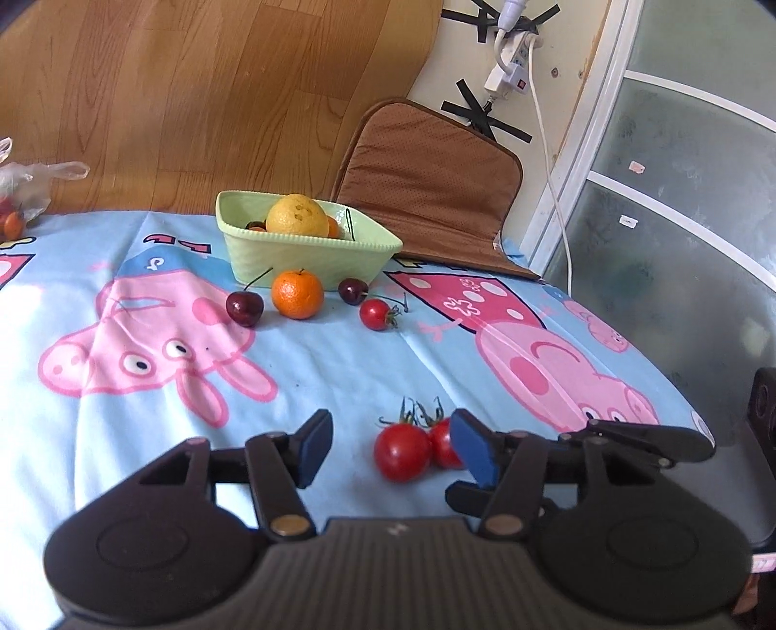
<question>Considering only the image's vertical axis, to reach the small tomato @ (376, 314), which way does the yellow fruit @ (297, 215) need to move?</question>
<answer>down</answer>
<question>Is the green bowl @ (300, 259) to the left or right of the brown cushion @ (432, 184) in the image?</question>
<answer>left</answer>
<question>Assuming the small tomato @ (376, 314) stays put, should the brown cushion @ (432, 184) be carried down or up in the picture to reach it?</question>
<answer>down</answer>
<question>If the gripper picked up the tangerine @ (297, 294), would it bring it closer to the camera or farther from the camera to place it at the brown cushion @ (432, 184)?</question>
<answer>farther</answer>
